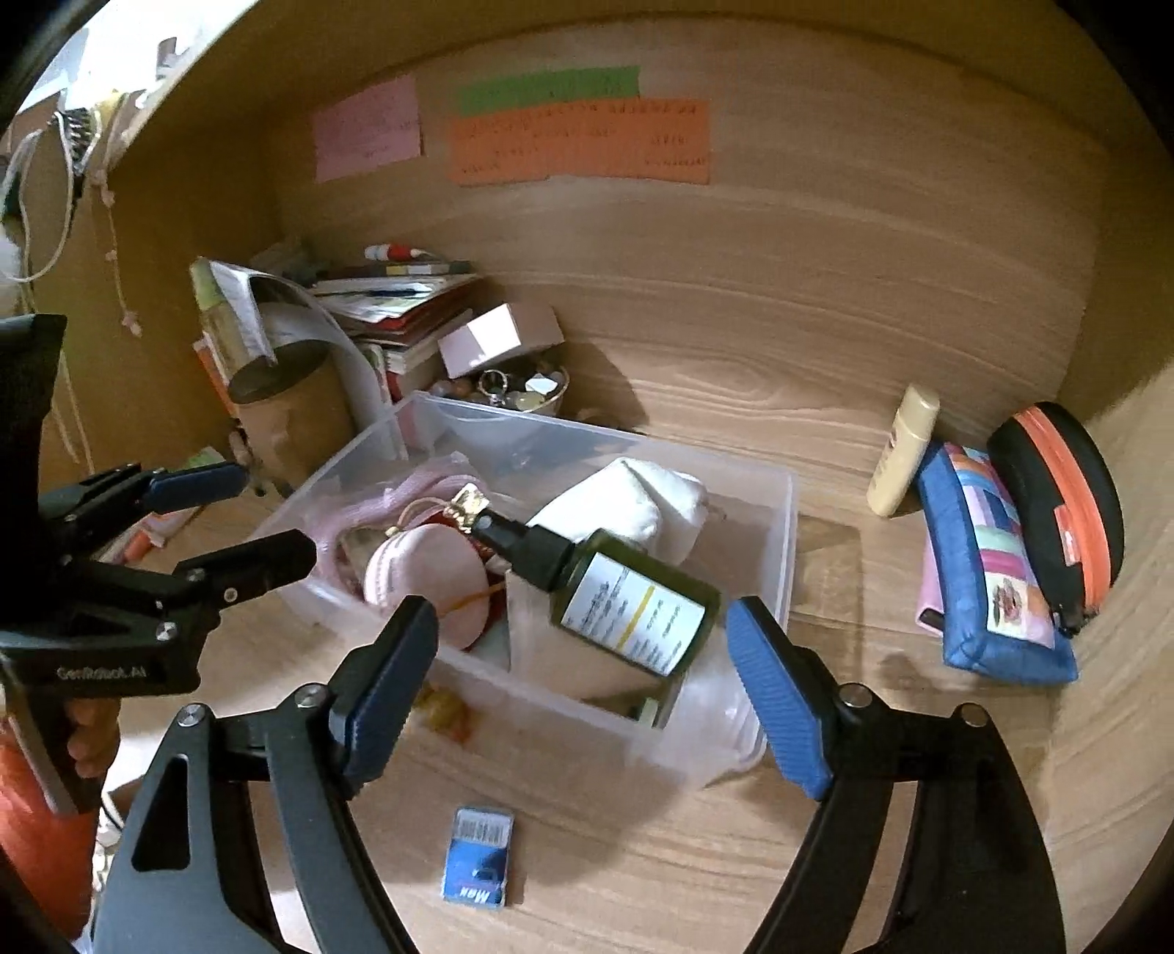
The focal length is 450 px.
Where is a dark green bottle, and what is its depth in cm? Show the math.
Pixel: (617, 597)
Opposite edges: (563, 628), (612, 535)
Size in pixels = sqrt((612 - 563)^2 + (628 - 535)^2) = 105 px
Physical size: about 3.7 cm
Distance = focal length * physical size / size in pixels = 450 * 3.7 / 105 = 15.9 cm
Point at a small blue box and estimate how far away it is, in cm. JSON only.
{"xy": [478, 849], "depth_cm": 14.7}
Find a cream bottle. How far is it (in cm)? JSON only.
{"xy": [915, 419], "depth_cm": 24.1}
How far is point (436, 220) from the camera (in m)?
0.336
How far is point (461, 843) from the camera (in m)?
0.149
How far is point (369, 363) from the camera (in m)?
0.315
